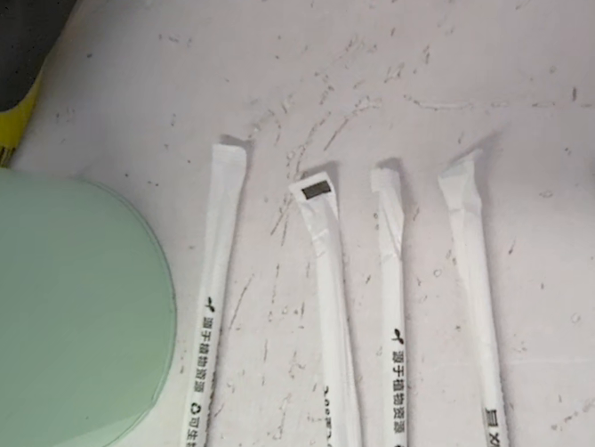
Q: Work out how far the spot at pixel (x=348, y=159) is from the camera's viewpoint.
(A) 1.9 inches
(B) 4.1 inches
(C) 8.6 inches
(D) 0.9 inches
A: C
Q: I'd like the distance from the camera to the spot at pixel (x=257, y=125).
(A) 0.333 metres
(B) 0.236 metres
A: B
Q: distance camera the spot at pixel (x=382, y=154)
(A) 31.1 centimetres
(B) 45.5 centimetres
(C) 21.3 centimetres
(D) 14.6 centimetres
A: C
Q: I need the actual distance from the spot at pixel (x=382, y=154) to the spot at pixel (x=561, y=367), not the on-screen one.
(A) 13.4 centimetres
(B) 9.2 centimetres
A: B
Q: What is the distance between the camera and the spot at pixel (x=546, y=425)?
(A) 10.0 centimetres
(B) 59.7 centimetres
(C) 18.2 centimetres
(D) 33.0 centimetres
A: C
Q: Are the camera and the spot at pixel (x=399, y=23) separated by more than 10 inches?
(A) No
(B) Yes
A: A
